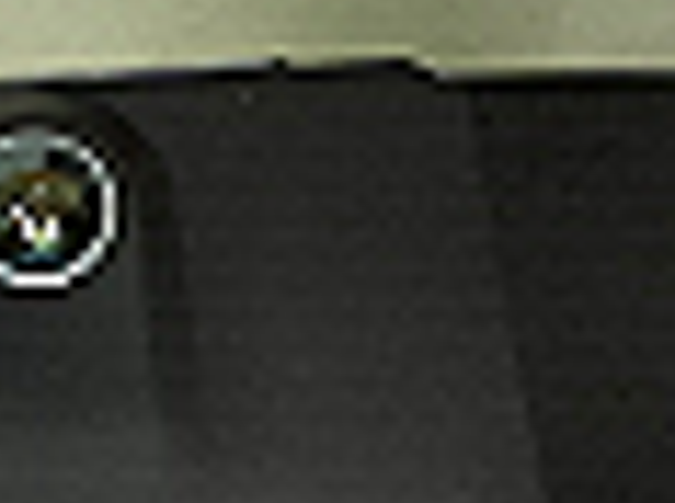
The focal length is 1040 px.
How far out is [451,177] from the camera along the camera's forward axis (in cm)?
40.6

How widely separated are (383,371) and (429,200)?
70mm

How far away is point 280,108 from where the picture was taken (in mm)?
397

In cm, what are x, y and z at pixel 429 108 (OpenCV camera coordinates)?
(3.6, -5.7, 41.2)

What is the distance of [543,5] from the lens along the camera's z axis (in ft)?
2.575

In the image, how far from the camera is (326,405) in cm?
37.4

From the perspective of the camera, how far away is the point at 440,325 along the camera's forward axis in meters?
0.390

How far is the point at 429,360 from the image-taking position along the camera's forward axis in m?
0.386

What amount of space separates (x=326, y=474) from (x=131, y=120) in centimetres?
14.7

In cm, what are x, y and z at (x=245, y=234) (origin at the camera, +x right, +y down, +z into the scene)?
(-3.4, -0.6, 38.3)

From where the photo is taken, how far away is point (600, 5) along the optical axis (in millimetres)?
801

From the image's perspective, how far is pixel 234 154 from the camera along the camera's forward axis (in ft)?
1.275

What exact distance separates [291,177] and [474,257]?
7.7cm

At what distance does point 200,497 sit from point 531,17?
533 mm

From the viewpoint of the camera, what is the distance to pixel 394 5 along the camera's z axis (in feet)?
2.454

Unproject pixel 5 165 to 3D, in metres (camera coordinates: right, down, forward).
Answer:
(-0.112, -0.029, 0.352)
